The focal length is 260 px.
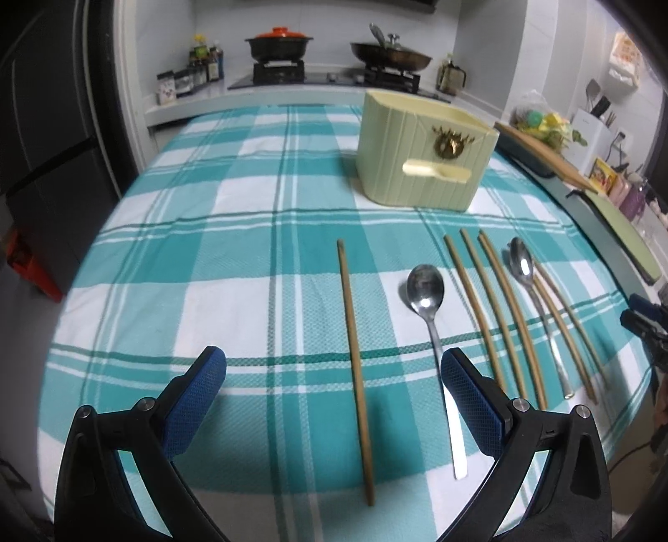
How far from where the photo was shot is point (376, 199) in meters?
0.30

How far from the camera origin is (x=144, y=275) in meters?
0.21

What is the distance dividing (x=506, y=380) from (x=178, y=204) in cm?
41.0

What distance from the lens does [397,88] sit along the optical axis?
2.343 ft

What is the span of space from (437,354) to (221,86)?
38.17 inches

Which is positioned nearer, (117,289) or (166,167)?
(117,289)

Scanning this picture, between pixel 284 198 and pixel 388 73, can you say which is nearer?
pixel 284 198

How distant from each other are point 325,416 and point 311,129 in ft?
1.67

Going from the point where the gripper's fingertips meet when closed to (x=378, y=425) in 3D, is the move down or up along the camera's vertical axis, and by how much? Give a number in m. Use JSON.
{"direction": "down", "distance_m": 0.064}

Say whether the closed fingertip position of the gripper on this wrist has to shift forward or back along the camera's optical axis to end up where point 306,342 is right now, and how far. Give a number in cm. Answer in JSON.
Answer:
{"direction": "forward", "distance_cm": 5.6}

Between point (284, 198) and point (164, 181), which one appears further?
point (164, 181)

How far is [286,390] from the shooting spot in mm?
160

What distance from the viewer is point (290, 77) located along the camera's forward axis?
2.264 feet

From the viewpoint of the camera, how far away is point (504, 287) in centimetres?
23.1

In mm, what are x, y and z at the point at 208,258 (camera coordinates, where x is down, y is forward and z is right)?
(-17, 231, -119)

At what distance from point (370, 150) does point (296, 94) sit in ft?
1.54

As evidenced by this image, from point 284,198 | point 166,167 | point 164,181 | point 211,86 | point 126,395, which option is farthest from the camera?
point 211,86

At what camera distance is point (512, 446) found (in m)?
0.04

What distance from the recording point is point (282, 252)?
24.2 centimetres

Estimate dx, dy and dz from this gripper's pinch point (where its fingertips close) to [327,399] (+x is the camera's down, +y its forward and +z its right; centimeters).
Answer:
(4.8, 2.9, -0.2)

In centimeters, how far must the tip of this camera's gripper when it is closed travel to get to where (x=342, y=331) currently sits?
6.5

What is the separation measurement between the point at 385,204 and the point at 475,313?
170mm

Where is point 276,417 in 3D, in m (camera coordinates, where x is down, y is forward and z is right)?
(0.093, 0.147, -0.036)

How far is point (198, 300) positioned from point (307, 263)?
10.3 cm

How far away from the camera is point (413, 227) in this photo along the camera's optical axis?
0.924 feet

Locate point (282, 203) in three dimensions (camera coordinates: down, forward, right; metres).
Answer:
(-0.085, 0.292, -0.057)

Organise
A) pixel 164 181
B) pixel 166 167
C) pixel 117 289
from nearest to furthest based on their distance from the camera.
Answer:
1. pixel 117 289
2. pixel 164 181
3. pixel 166 167
